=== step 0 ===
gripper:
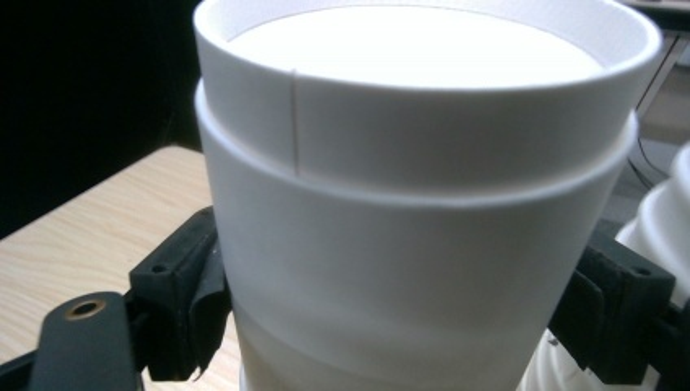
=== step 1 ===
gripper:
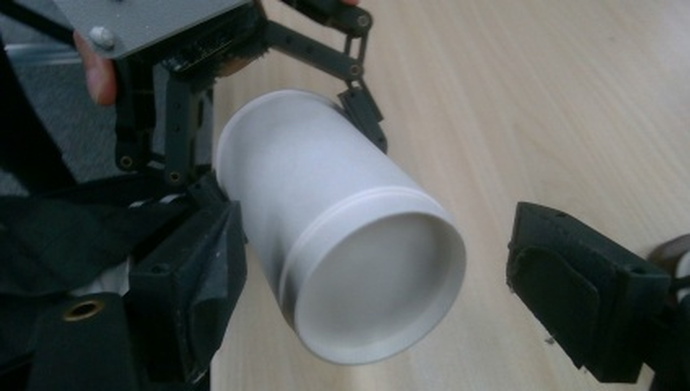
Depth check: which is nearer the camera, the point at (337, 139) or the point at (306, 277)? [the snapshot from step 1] The point at (306, 277)
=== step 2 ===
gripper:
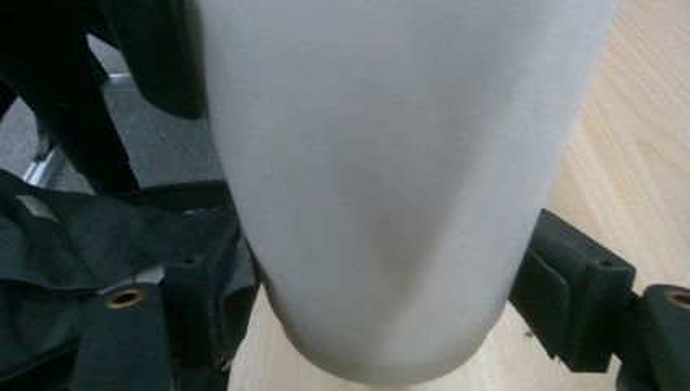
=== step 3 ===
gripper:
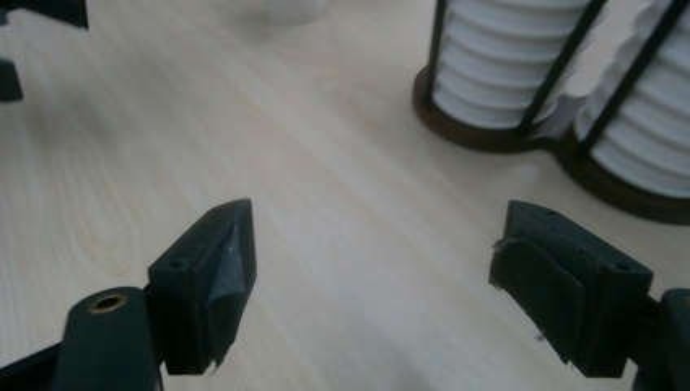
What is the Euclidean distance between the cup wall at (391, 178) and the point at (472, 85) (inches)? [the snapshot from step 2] 0.6 inches
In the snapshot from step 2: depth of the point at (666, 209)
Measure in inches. 7.7 inches
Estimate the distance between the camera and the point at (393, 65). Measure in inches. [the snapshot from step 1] 12.3 inches
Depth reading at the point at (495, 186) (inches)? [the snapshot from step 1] 10.2 inches
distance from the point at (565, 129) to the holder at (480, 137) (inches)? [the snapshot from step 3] 2.2 inches
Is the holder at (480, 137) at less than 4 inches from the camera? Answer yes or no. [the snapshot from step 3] No
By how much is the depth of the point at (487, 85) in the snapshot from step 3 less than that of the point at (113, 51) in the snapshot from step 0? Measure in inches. 32.3 inches
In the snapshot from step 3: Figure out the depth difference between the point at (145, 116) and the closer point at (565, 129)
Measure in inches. 1.6 inches
